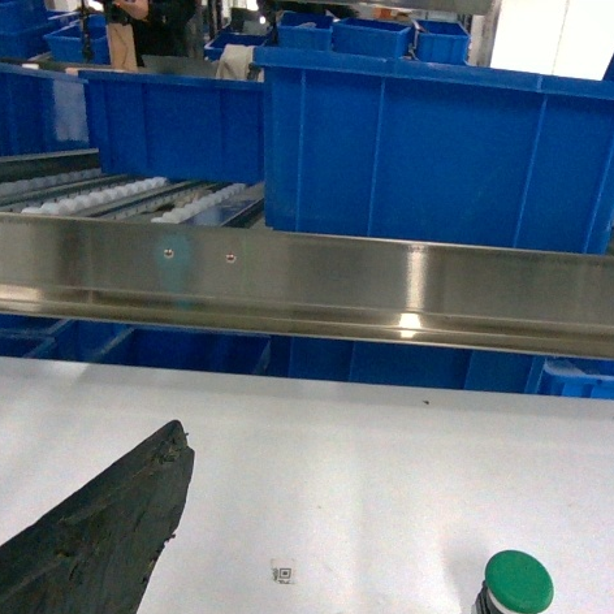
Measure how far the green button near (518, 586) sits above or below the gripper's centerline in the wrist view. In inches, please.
Down by 7.7 inches.

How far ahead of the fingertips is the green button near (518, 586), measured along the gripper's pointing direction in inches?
3.8 inches.

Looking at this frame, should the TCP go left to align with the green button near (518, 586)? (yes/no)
No.

